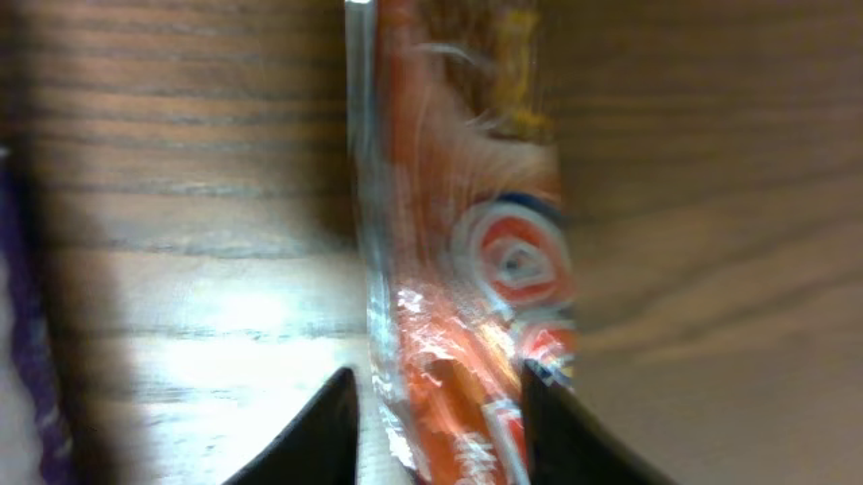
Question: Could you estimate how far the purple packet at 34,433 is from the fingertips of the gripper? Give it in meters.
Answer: 0.094 m, roughly.

